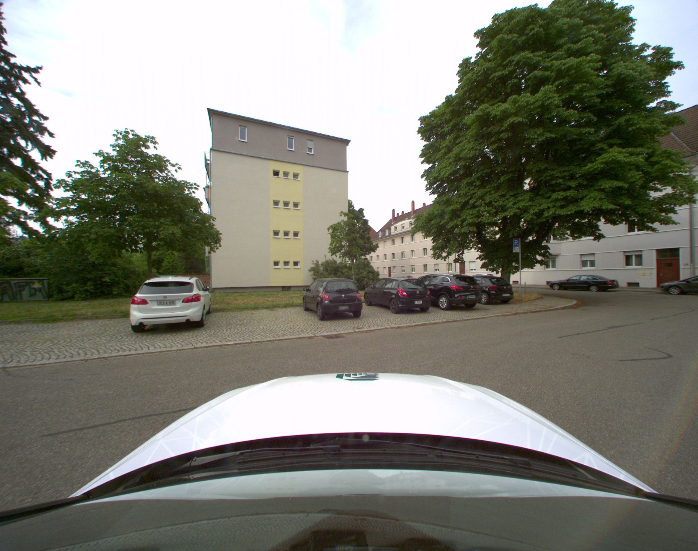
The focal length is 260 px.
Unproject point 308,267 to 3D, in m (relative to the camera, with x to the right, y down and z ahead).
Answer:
(-4.39, -0.61, 25.08)

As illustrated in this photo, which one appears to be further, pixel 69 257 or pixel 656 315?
pixel 69 257

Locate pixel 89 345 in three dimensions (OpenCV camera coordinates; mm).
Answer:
(-6342, 1699, 6272)

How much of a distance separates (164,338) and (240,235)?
17.1 meters

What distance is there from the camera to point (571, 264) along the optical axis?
2744 centimetres

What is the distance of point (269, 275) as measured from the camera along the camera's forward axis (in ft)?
77.5

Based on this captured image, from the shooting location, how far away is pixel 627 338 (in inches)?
237

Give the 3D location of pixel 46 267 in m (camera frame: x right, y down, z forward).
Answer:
(-17.28, -0.39, 14.71)

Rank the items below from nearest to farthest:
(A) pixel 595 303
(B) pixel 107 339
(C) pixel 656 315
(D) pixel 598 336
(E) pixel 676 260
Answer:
(D) pixel 598 336 → (B) pixel 107 339 → (C) pixel 656 315 → (A) pixel 595 303 → (E) pixel 676 260

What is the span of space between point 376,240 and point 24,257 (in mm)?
54859

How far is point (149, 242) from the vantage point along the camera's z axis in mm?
11897

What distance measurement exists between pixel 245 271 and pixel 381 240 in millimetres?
43761

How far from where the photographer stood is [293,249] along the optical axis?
80.4ft

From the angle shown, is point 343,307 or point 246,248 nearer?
point 343,307

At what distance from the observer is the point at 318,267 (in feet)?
78.5

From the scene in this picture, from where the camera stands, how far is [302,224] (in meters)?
24.9

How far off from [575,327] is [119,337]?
12594 millimetres

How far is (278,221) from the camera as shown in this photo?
78.6ft

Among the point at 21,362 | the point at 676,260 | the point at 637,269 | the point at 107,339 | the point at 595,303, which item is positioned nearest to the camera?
the point at 21,362

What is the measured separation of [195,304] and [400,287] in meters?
7.26

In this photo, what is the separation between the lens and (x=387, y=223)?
68742mm

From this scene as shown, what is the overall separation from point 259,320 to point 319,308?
2.20m

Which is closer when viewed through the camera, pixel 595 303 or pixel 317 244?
pixel 595 303
